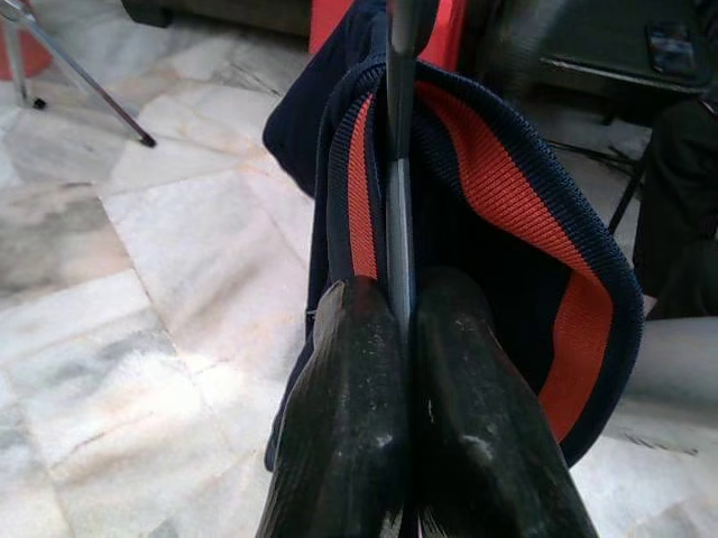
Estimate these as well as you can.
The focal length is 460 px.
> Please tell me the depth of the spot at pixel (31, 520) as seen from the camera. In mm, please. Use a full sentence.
The camera is separated from the spot at pixel (31, 520) by 746 mm.
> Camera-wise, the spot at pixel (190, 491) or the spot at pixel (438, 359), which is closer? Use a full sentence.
Checking the spot at pixel (190, 491) against the spot at pixel (438, 359), the one with less depth is the spot at pixel (438, 359).
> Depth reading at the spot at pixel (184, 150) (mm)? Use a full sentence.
The image puts the spot at pixel (184, 150) at a depth of 1179 mm.
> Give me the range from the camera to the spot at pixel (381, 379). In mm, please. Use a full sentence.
In this image, the depth of the spot at pixel (381, 379) is roughly 61 mm.
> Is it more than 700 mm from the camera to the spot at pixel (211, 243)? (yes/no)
yes
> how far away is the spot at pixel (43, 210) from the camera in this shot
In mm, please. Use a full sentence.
From the lens, the spot at pixel (43, 210) is about 1062 mm away.
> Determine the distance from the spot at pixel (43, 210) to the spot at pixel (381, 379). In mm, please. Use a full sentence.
The spot at pixel (43, 210) and the spot at pixel (381, 379) are 1267 mm apart.
